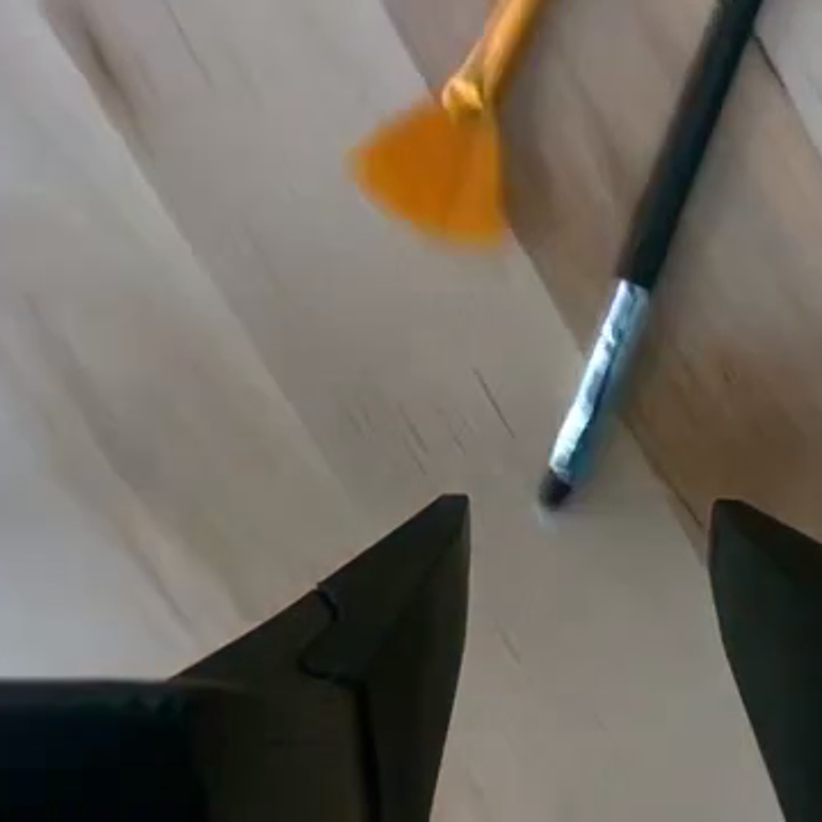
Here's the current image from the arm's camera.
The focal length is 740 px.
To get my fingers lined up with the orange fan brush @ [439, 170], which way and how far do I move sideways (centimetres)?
2.3 to the left
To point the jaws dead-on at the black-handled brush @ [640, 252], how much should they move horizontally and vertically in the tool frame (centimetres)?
0.7 to the right / 4.1 up
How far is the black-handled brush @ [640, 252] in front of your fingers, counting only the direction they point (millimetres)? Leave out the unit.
15
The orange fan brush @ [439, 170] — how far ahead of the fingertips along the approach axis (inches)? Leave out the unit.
0.8
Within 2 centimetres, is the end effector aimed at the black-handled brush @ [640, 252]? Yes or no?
no
